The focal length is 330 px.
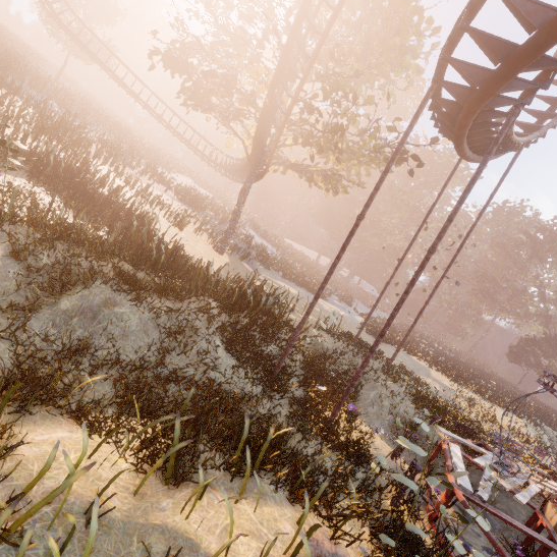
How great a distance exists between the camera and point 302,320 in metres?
9.65

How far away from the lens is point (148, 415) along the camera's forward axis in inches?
255

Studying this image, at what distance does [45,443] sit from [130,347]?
326 cm

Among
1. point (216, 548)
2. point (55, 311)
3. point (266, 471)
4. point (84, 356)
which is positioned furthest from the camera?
point (55, 311)

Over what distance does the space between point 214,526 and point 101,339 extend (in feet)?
15.4

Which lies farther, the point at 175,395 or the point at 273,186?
the point at 273,186

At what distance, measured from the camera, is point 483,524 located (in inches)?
190

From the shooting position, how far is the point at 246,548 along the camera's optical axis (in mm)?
4470

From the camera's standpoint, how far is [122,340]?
7437 mm

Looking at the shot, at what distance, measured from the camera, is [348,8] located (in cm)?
1905

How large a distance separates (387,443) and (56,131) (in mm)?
22251

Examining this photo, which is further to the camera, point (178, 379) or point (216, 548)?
point (178, 379)

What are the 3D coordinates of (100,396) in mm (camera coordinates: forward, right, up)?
(6300, -3520, -2345)

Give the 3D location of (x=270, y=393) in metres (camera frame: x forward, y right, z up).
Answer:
(9.04, -0.23, -3.26)

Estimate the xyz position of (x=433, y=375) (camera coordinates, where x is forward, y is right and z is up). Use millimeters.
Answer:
(23067, 11051, -6963)

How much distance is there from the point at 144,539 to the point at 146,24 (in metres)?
83.6

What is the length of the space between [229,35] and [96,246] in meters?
15.6

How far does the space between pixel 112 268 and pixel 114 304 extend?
128 centimetres

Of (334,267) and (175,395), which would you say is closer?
(175,395)

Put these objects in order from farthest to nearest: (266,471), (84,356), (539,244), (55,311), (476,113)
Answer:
(539,244), (476,113), (55,311), (84,356), (266,471)

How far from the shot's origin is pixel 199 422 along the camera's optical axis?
20.7 feet

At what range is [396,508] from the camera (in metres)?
7.31

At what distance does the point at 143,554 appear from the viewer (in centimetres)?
383
